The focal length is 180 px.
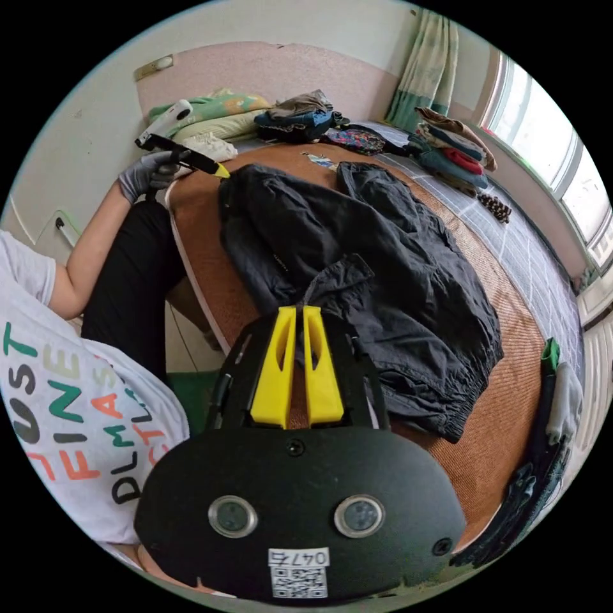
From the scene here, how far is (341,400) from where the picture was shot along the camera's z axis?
65 mm

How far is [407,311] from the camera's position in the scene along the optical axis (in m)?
0.26

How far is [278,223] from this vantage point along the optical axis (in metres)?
0.27

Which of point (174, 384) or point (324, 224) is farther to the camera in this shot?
point (174, 384)

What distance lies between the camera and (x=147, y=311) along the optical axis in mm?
323

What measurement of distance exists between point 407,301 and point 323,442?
27.5cm

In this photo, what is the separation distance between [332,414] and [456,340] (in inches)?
12.70

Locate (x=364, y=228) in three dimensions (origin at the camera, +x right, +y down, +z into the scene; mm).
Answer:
(88, -130, 254)

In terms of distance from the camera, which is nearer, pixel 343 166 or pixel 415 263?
pixel 415 263

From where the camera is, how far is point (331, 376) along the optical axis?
0.07 meters

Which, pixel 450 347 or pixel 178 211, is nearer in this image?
pixel 450 347

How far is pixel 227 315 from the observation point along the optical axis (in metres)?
0.27

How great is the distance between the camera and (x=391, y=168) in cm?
54.8

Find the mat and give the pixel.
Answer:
[504, 408]

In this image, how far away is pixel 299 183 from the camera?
0.884 feet

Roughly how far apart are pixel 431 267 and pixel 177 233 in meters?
0.56

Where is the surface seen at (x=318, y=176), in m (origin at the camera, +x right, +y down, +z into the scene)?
(0.029, -0.408, 0.451)

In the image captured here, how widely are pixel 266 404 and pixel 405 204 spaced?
47.4cm

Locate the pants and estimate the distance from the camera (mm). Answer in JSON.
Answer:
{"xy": [383, 268], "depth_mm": 262}
